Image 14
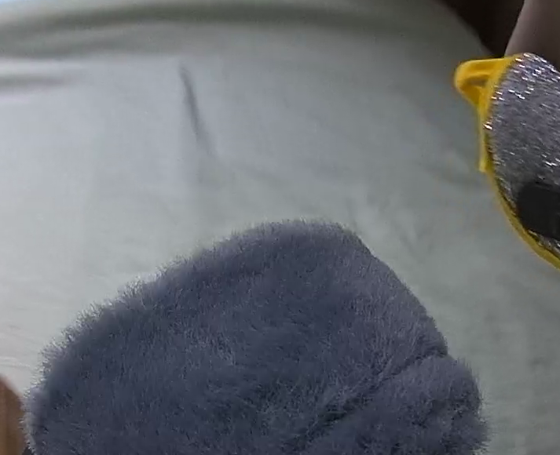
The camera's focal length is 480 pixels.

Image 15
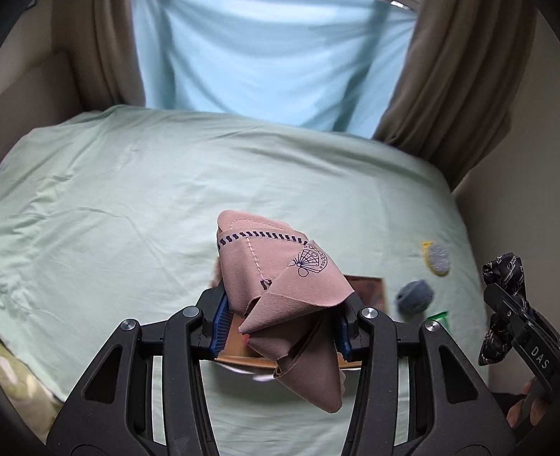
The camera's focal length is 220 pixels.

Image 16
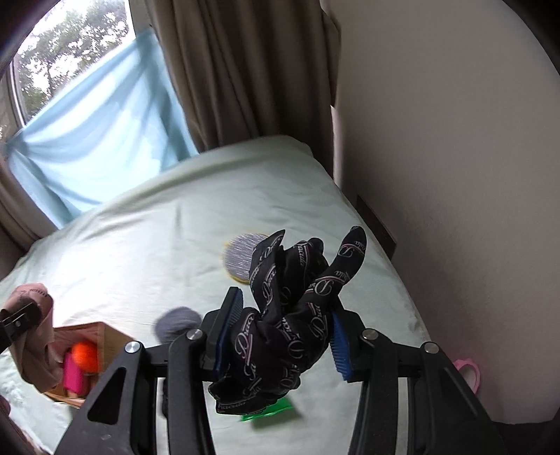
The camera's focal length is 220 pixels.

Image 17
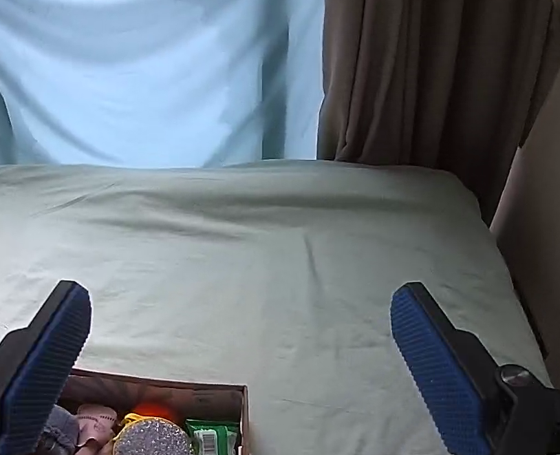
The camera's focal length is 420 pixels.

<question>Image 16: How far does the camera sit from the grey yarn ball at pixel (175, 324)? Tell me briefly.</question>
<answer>Roughly 10.5 in.</answer>
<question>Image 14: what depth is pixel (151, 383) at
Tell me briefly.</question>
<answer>About 2.8 in.</answer>
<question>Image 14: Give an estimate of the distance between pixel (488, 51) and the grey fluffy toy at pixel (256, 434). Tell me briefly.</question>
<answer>roughly 25.7 in</answer>
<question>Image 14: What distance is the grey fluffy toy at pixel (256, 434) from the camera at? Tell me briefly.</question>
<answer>Approximately 2.6 in.</answer>
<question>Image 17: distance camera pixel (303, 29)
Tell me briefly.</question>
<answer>38.6 in from the camera.</answer>
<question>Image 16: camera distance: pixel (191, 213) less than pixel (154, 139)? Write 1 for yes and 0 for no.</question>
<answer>1</answer>
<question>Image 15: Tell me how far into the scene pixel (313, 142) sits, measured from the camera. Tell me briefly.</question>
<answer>Roughly 26.6 in.</answer>
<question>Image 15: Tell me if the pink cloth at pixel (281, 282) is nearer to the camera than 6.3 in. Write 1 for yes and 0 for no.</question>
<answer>1</answer>
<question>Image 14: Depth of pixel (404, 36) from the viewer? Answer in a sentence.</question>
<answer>I'd estimate 22.2 in.</answer>
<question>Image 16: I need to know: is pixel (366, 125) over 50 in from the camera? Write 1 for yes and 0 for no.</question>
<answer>0</answer>
